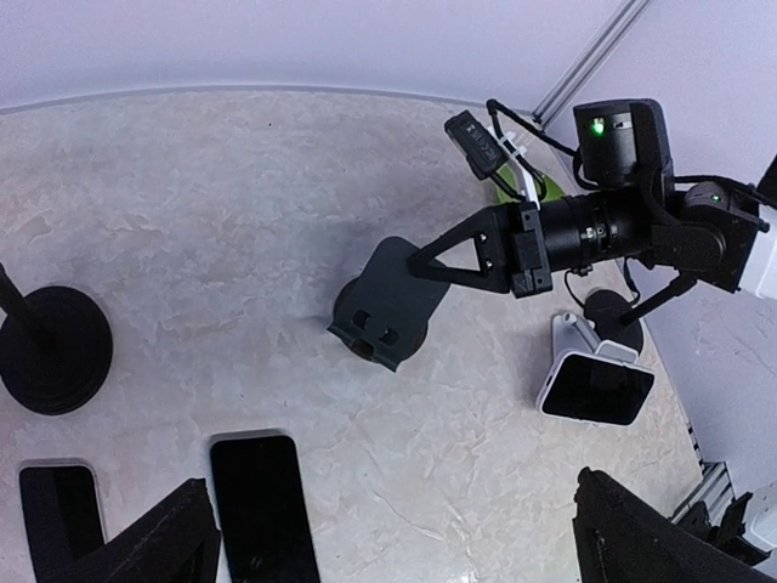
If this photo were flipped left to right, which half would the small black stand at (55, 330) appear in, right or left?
Right.

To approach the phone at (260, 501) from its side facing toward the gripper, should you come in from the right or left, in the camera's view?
Right.

